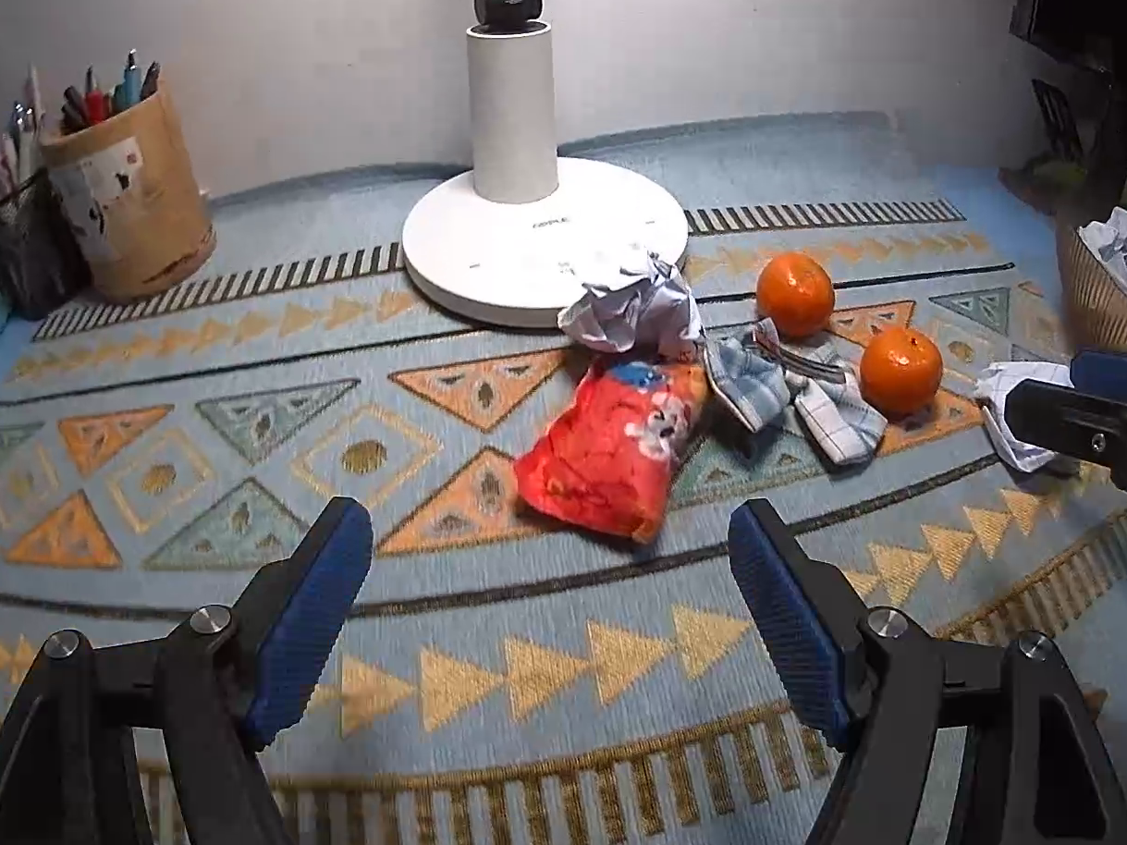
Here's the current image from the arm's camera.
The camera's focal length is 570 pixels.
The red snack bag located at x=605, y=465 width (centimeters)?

4.8 centimeters

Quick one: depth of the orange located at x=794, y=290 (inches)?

9.6 inches

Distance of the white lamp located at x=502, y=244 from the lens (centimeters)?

29.3 centimeters

